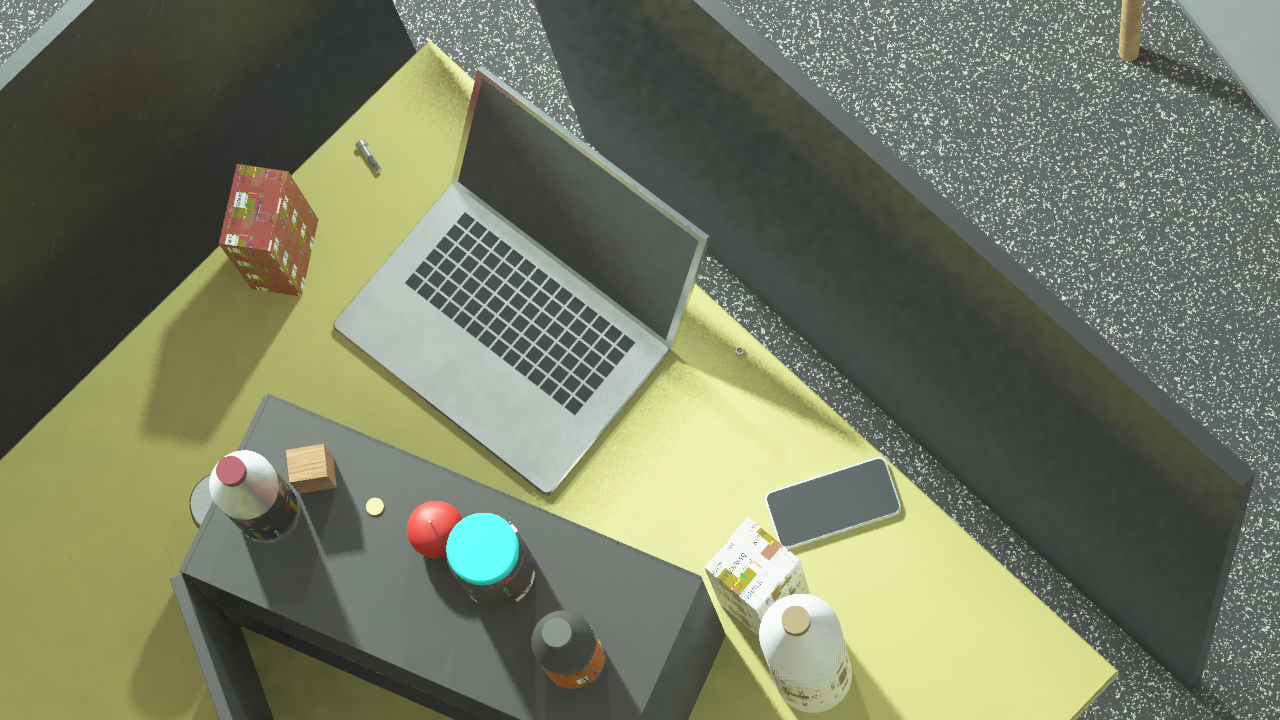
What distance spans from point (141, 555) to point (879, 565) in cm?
86.0

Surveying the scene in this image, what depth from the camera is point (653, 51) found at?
13.258 feet

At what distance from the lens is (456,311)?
406.2 centimetres

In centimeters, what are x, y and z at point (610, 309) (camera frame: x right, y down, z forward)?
(-3.4, -5.9, 404.3)

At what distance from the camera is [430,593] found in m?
3.68

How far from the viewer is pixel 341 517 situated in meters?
3.71

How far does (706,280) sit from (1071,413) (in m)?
1.06

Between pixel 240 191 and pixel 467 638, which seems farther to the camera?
pixel 240 191

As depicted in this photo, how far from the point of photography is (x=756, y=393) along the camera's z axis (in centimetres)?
400.9

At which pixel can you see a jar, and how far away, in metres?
(490,560), 3.558 metres

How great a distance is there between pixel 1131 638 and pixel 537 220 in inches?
42.93

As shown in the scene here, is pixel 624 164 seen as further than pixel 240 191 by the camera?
Yes

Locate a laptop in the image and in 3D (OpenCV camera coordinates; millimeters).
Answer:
[530,290], at (-129, -82, 4059)

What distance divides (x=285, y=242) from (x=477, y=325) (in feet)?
0.81

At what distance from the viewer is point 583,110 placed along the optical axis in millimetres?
4701

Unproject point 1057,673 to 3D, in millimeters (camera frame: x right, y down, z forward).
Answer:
(469, 352, 3883)

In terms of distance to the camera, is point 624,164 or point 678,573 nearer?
point 678,573

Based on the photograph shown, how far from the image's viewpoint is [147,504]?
4.05 meters

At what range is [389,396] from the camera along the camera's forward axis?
4.06 m
